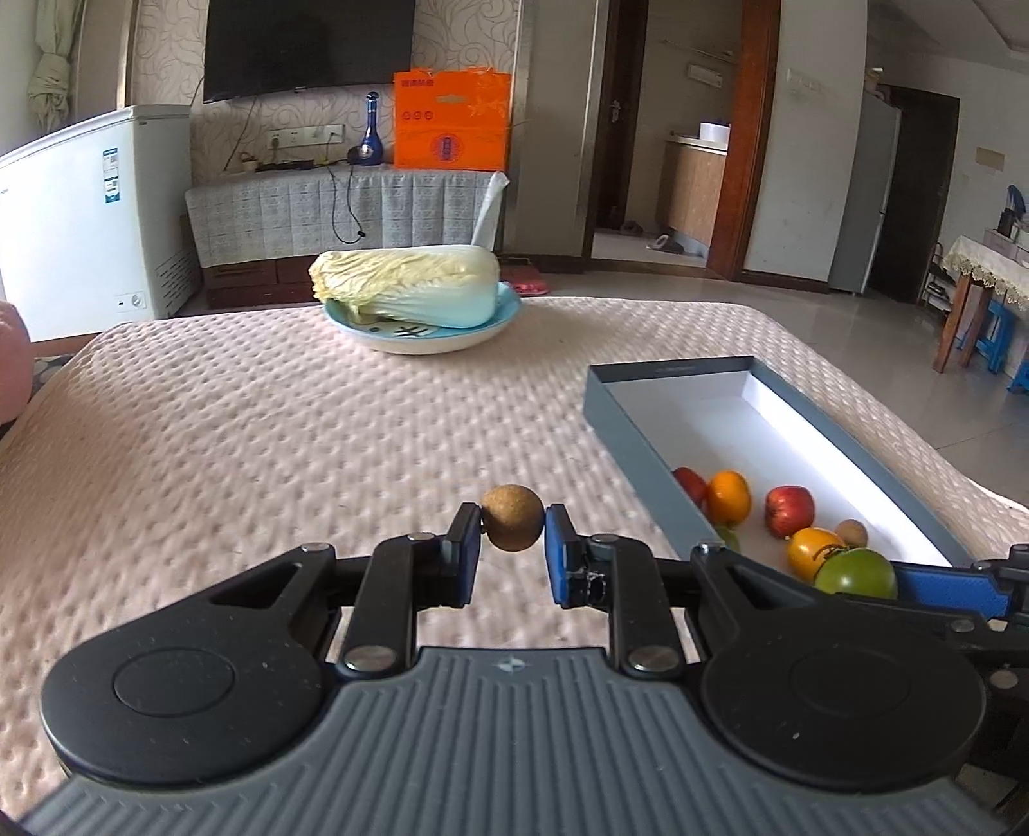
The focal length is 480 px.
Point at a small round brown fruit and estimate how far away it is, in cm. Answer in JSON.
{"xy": [512, 512], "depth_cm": 14.4}
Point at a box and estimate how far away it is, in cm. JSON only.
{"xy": [719, 413], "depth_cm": 38.7}
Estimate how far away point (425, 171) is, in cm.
155.1
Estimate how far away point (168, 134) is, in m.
1.261
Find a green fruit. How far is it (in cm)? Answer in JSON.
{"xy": [855, 570], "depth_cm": 11.0}
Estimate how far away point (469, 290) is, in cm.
44.7
